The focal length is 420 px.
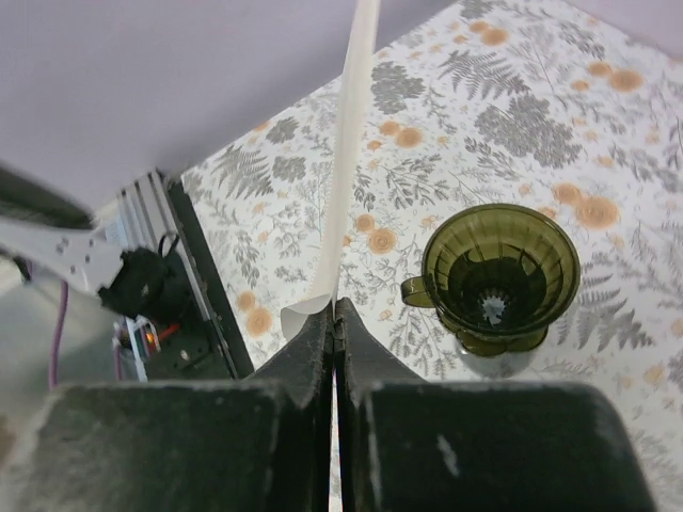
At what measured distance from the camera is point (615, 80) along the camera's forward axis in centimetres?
57.7

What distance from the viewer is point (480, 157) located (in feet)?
1.928

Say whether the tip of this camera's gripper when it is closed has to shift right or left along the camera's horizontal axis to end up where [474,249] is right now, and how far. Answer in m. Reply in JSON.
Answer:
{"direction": "right", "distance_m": 0.112}

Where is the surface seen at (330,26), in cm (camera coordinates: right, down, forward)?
(-1.7, -41.9, 75.3)

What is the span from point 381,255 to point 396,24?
0.518 metres

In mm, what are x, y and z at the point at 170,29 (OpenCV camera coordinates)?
(-259, -349, 632)

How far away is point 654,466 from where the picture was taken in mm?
380

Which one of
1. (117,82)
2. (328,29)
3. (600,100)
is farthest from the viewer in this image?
(328,29)

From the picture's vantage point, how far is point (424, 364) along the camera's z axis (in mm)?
483

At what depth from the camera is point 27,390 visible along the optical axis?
2.102ft

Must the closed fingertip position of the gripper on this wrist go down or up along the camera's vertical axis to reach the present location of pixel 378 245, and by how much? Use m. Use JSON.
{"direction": "up", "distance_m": 0.034}

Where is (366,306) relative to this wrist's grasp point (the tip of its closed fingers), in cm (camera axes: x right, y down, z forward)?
(3.7, 4.5, 38.7)

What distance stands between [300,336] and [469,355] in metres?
0.410

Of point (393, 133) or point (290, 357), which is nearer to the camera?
point (290, 357)

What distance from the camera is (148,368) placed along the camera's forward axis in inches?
23.16

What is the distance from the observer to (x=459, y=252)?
13.25 inches

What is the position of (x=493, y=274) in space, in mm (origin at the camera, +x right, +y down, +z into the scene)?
(130, 15, 354)

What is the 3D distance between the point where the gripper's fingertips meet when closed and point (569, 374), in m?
0.387

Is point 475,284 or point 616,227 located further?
point 616,227

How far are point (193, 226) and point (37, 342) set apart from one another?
1.042ft

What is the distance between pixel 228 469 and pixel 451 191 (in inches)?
22.85

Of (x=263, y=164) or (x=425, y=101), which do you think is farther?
(x=263, y=164)

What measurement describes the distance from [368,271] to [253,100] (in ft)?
1.440

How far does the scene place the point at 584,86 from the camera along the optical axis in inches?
23.18

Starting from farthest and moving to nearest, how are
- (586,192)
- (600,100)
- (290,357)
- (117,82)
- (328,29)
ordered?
(328,29) → (117,82) → (600,100) → (586,192) → (290,357)

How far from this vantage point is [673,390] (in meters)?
0.401

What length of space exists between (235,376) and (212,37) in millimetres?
530
